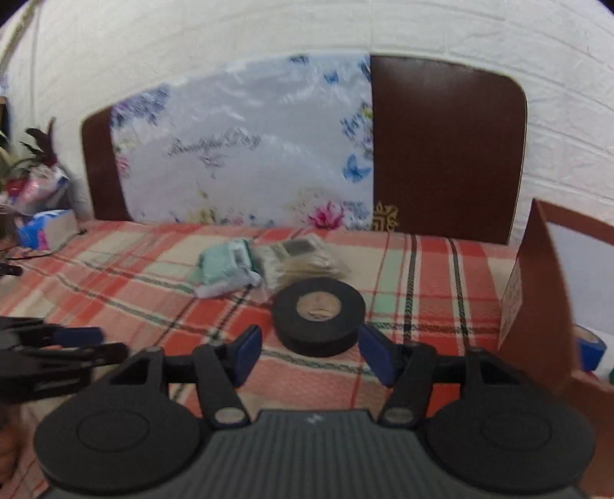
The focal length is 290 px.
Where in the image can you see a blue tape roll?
[590,345]

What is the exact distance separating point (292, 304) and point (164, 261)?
0.667 ft

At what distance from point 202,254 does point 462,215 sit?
0.324 metres

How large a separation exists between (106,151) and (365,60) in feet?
1.683

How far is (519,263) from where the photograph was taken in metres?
0.188

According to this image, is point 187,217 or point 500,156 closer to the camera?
point 500,156

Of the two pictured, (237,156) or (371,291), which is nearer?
(371,291)

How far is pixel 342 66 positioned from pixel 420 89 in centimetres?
10.1

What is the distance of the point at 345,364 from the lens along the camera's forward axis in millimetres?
195

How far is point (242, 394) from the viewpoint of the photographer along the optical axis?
17.2 cm

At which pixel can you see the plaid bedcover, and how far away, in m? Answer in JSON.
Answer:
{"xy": [422, 269], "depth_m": 0.285}

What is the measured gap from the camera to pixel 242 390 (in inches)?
6.89

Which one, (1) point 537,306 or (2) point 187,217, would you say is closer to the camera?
(1) point 537,306

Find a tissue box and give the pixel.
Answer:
[45,230]

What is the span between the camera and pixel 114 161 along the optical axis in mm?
442

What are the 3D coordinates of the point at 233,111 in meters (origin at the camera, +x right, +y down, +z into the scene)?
(-0.114, -0.217, 0.350)

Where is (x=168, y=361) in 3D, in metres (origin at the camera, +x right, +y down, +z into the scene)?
(-0.048, 0.031, 0.081)

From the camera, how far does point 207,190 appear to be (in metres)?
0.421

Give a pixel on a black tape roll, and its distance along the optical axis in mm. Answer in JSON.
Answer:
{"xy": [318, 314], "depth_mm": 219}

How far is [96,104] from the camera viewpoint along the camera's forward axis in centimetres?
41.0

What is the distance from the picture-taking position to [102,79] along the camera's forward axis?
0.379m

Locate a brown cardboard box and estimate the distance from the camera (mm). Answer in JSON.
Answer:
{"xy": [537, 287], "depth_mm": 124}
